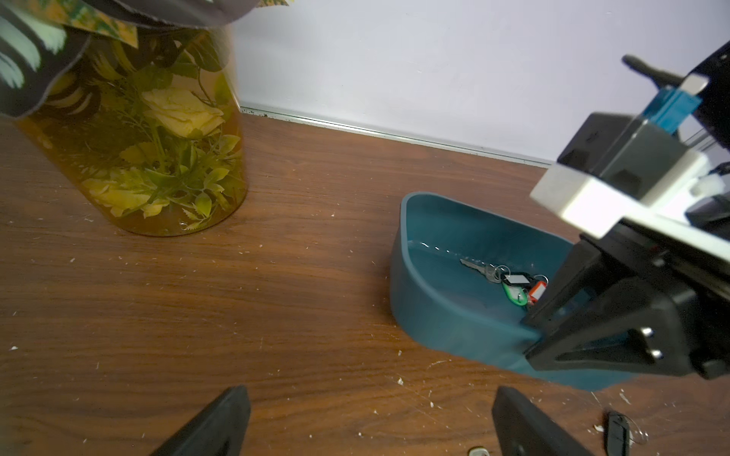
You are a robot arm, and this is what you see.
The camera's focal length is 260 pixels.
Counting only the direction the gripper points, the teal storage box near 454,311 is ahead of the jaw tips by 76 millimetres.
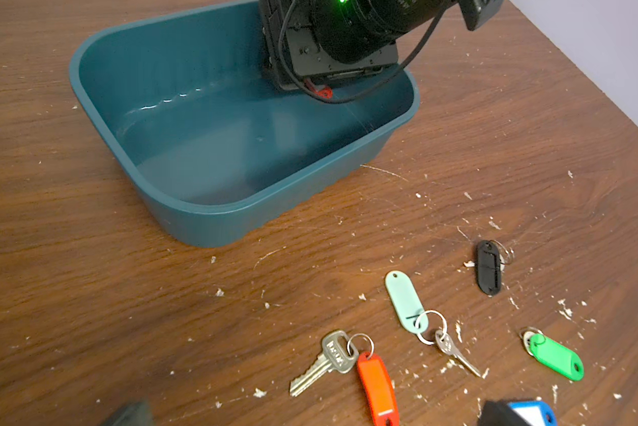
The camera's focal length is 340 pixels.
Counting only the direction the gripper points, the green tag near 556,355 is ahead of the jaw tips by 138 millimetres.
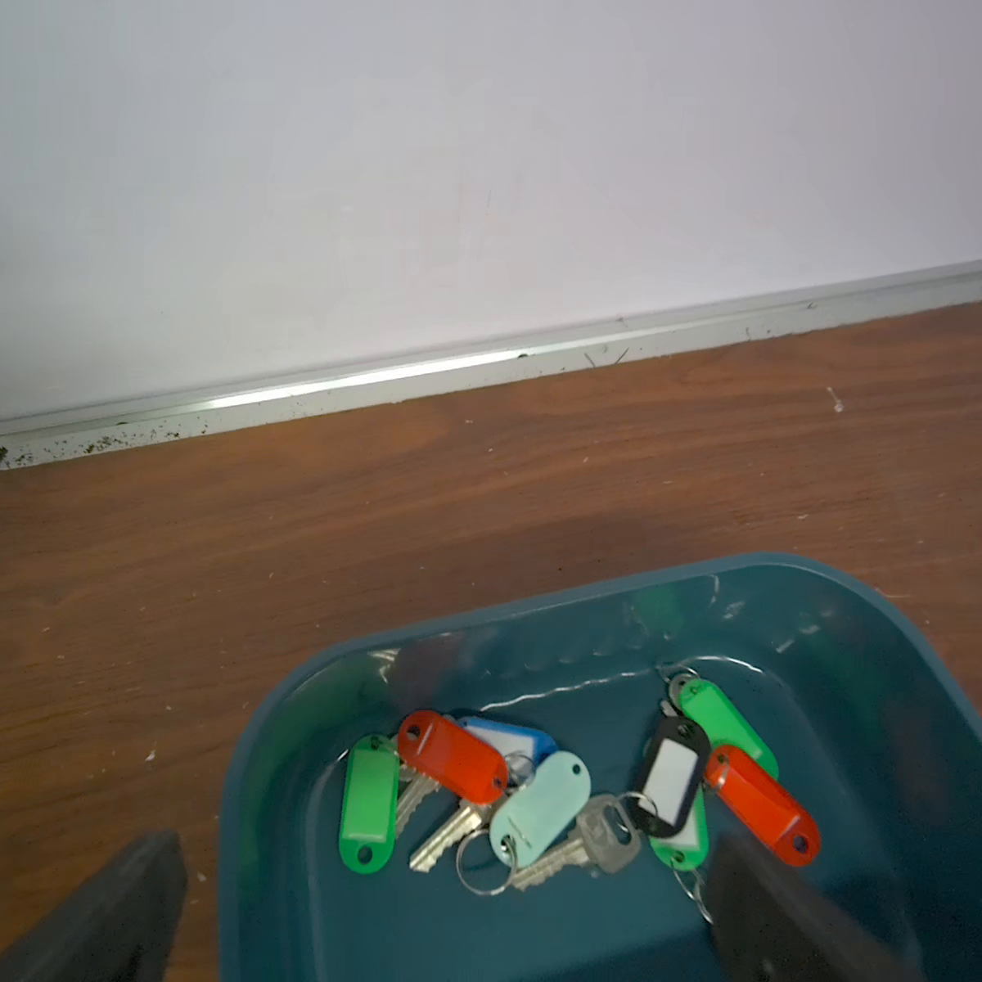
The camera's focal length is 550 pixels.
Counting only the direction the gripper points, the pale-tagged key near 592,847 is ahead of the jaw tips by 78 millimetres.
